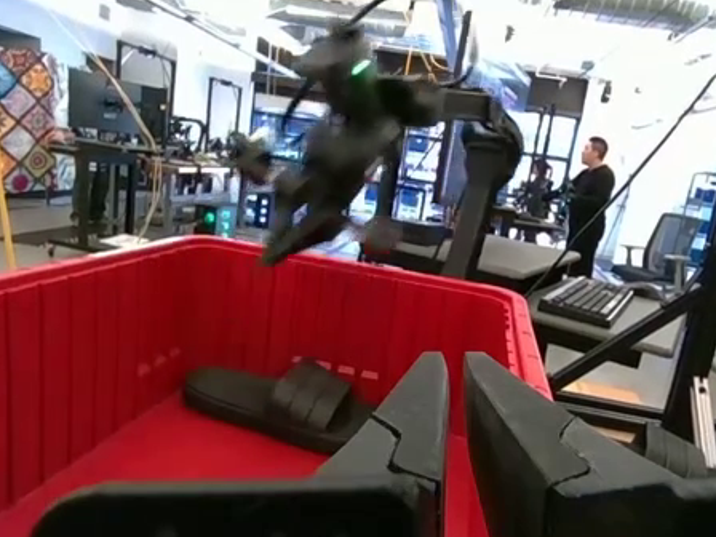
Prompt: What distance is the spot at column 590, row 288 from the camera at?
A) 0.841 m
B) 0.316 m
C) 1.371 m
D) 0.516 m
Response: C

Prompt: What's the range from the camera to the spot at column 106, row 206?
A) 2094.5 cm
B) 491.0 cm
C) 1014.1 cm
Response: B

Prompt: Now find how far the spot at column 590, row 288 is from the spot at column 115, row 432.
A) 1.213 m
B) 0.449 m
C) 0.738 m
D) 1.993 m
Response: A

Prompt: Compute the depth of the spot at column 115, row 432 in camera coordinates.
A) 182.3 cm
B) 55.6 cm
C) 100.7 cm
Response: B

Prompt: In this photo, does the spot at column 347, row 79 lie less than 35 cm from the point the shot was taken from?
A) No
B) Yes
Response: A

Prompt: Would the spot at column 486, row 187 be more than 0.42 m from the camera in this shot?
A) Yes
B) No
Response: A

